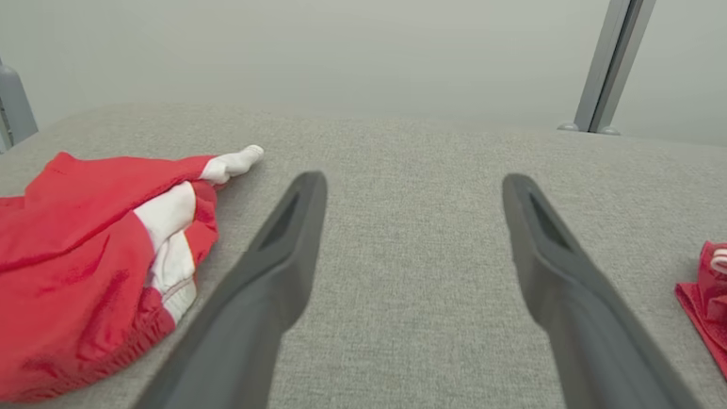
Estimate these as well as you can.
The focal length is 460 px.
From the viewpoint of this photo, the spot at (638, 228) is 30 cm away.
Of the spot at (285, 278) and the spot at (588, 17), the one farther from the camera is the spot at (588, 17).
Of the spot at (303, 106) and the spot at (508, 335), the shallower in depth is the spot at (508, 335).
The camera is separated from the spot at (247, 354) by 7 cm.
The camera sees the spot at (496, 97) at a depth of 70 cm.
